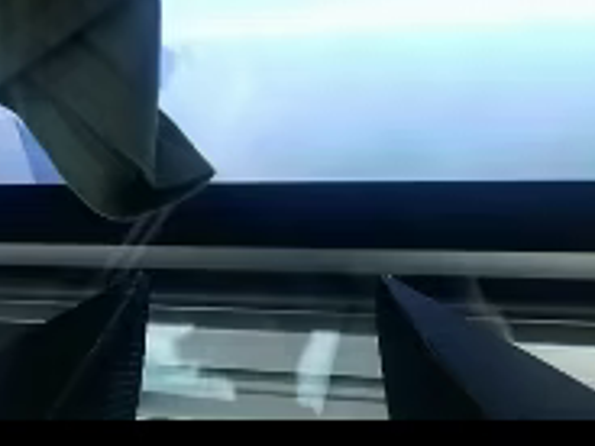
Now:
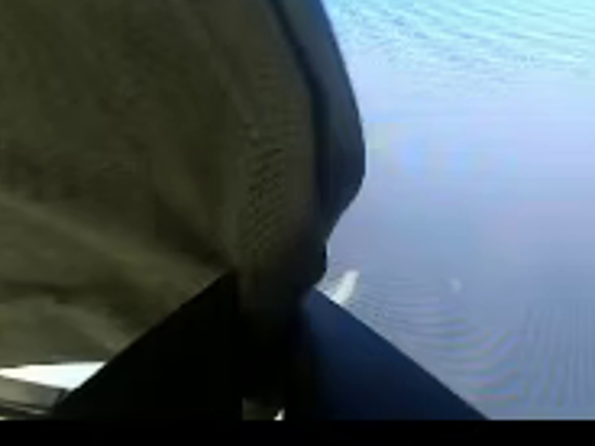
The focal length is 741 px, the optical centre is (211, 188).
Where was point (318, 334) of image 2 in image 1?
on the gripper
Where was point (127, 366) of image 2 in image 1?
on the gripper
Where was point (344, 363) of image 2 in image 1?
on the gripper
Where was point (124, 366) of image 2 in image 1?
on the gripper
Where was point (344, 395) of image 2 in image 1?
on the gripper
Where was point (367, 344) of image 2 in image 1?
on the gripper
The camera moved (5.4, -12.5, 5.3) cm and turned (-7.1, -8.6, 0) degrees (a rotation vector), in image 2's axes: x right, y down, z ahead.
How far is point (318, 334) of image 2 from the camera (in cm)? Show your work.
Same point in image 1: it moves with the camera, so can't triangulate
Depth by eye ≈ 12.9 cm
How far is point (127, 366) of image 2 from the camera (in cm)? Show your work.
Same point in image 1: it moves with the camera, so can't triangulate
Depth by eye ≈ 11.4 cm
